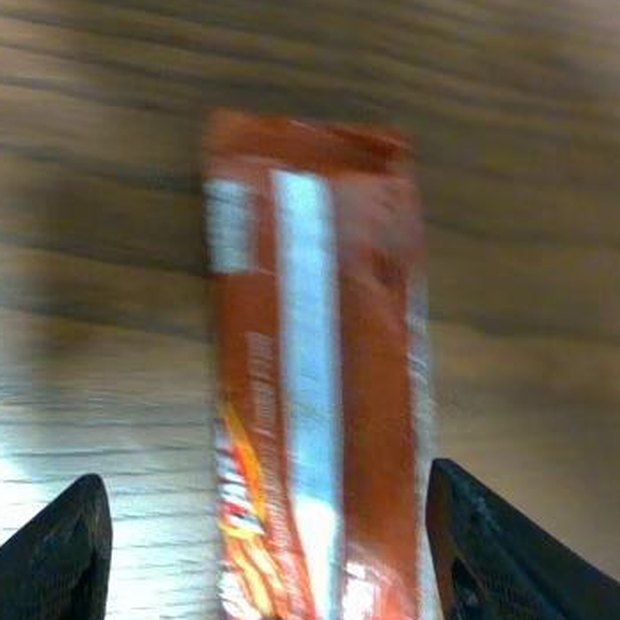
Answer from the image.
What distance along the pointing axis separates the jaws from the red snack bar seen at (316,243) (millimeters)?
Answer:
49
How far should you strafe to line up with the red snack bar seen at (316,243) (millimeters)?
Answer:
right by 14
